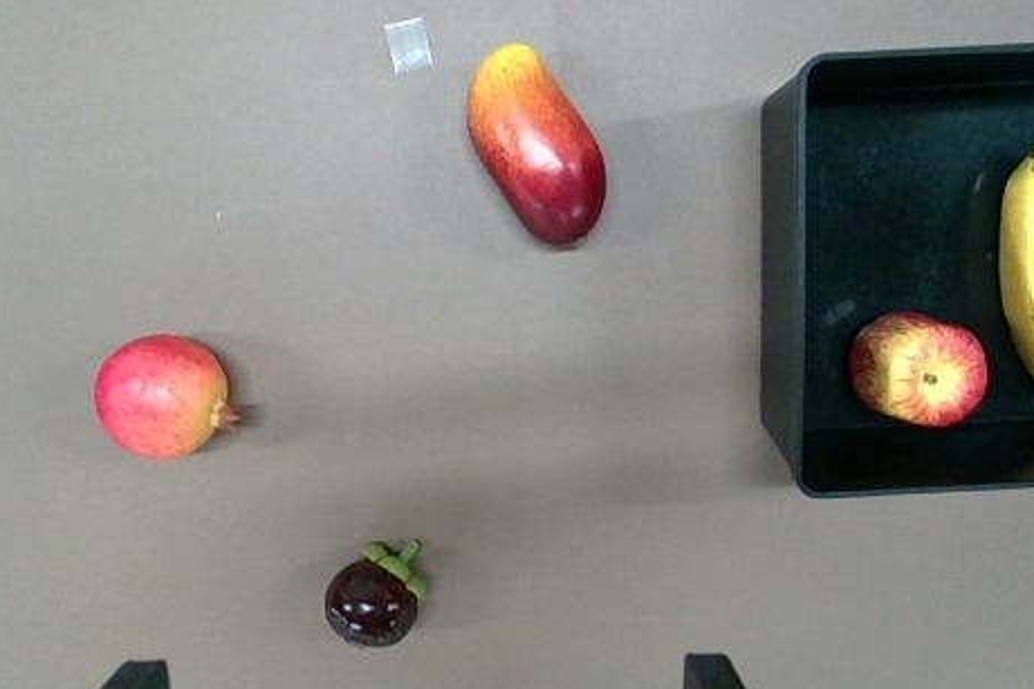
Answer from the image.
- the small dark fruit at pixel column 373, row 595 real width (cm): 6.4
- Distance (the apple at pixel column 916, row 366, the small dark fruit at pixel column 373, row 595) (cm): 36.2
